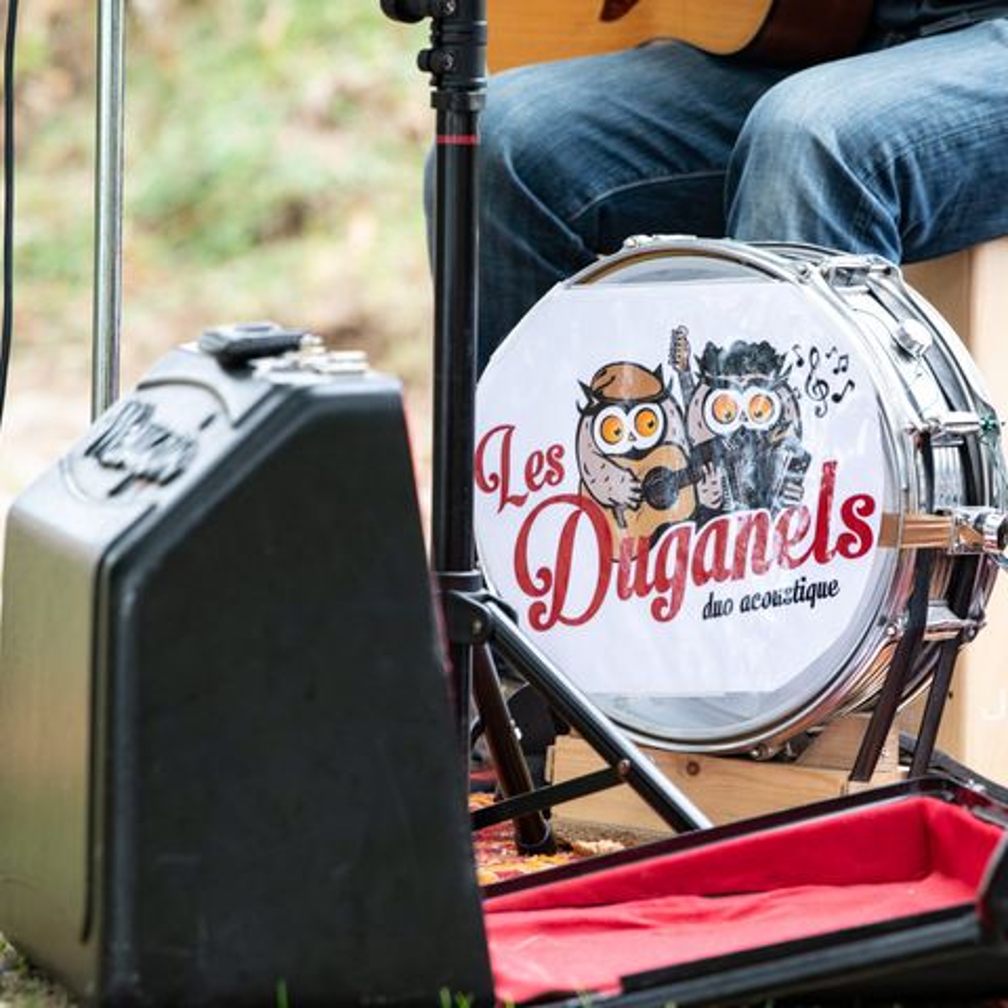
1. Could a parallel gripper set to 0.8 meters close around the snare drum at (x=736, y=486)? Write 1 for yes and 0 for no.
1
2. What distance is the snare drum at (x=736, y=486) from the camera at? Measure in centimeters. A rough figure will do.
222
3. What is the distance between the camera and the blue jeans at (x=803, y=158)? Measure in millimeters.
2293
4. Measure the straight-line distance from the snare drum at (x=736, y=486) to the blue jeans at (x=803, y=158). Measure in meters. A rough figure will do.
0.25
